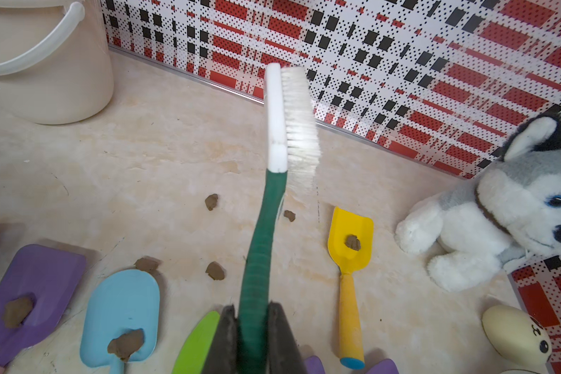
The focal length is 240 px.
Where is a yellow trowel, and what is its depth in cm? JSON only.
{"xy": [352, 229], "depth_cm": 37.6}
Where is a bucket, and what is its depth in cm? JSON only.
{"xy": [31, 28], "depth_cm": 26.8}
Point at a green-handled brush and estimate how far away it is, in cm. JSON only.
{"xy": [293, 135], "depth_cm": 12.9}
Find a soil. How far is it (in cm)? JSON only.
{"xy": [129, 341], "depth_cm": 23.7}
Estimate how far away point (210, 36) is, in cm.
53.1
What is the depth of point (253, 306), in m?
0.083
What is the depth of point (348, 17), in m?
0.442
